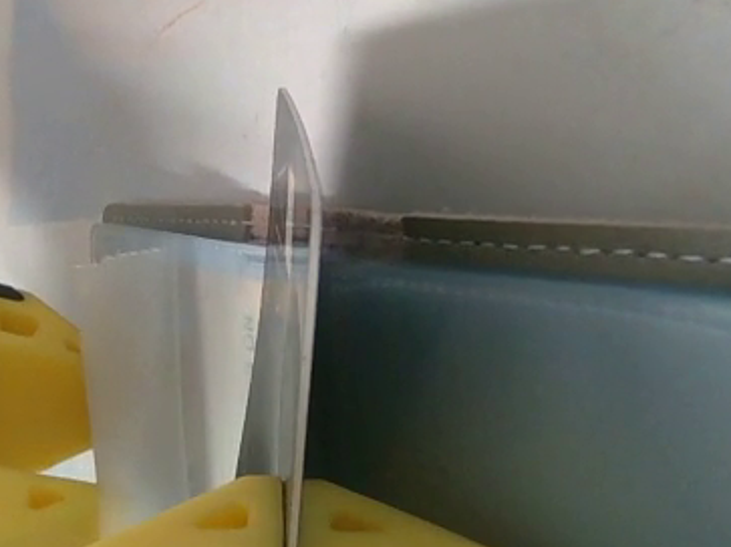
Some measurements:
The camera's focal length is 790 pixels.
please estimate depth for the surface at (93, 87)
It's roughly 180 mm from the lens.
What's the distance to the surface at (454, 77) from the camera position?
Somewhere near 95 mm.
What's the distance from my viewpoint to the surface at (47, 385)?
161 mm from the camera.
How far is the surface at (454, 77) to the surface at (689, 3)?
My estimate is 29 mm.
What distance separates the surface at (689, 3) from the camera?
Roughly 73 mm.
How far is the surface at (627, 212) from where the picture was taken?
Maybe 79 mm.
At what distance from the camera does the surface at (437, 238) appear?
Depth: 99 mm.
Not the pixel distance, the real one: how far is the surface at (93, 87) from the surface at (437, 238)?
Best guess: 116 mm.
